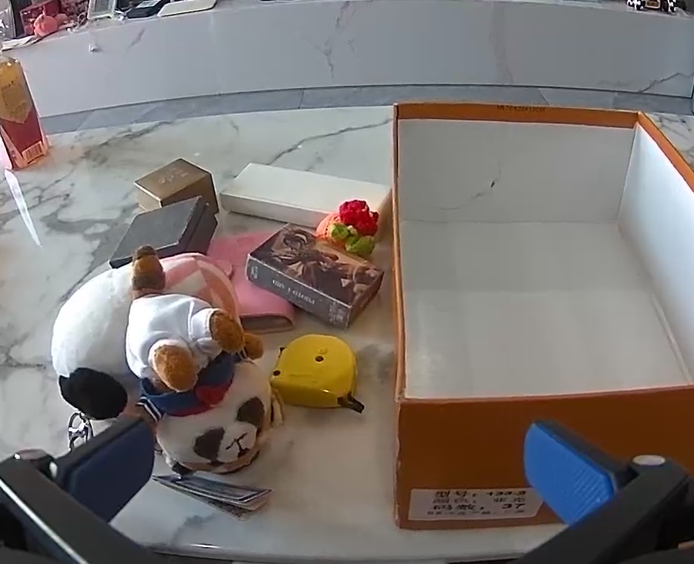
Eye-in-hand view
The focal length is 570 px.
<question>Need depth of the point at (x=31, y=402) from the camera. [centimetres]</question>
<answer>37.7 cm</answer>
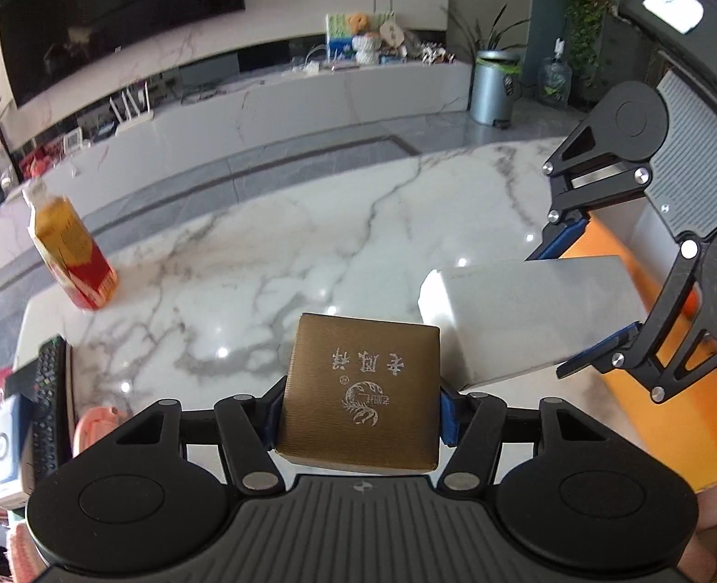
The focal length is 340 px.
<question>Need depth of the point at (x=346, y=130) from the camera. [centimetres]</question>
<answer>148.1 cm</answer>
